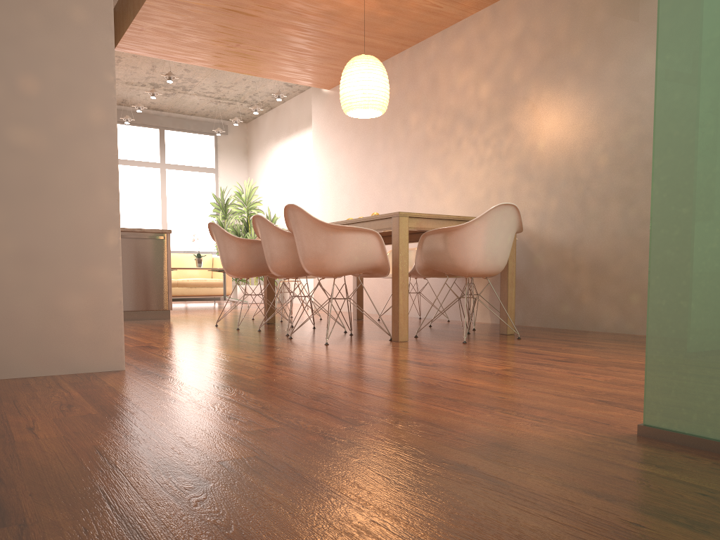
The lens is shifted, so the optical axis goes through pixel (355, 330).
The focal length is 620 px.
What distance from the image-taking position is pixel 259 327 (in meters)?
5.18

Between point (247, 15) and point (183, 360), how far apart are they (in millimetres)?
3992

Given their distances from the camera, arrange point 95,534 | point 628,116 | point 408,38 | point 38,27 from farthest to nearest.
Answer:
point 408,38 > point 628,116 > point 38,27 > point 95,534

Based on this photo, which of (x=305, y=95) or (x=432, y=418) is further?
(x=305, y=95)

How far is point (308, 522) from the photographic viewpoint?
1.00 m

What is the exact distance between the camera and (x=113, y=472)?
1256mm

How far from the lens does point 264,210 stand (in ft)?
37.4

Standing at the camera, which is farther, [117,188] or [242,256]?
[242,256]

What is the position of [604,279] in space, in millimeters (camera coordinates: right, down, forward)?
(1846, -377, 4602)

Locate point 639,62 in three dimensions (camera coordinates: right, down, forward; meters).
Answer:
(1.96, -1.85, 4.29)

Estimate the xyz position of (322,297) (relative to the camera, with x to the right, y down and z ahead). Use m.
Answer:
(-0.44, -0.44, 8.24)

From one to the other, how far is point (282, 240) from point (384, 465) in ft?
10.7

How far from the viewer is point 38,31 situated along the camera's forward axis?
96.1 inches

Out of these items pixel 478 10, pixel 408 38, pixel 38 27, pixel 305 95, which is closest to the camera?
pixel 38 27

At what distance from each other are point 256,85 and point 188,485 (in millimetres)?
9427

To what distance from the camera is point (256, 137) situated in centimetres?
1155

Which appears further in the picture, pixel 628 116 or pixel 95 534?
pixel 628 116

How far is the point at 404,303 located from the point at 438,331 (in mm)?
887

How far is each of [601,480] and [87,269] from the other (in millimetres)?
2188

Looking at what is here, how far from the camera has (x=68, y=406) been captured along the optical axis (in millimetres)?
1930

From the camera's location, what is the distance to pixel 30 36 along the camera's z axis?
2.43m

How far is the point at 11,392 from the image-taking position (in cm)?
216

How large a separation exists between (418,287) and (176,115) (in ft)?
23.0
